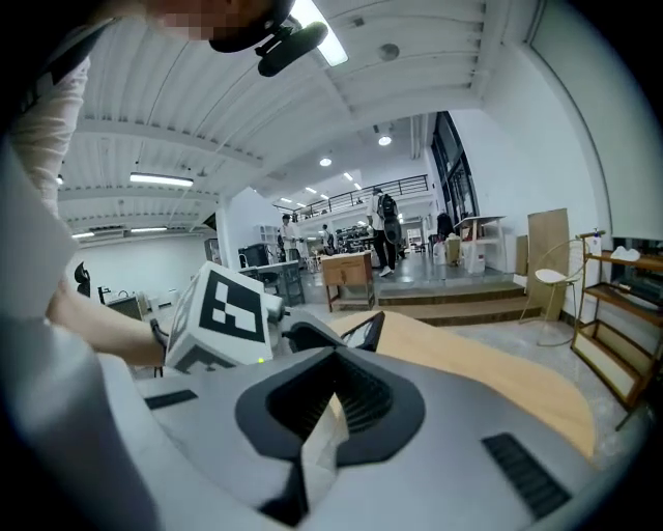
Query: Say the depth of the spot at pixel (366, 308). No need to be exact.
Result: 2.1 metres
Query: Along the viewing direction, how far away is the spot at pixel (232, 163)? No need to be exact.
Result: 2.4 metres
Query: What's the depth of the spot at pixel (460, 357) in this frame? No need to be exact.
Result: 0.4 metres
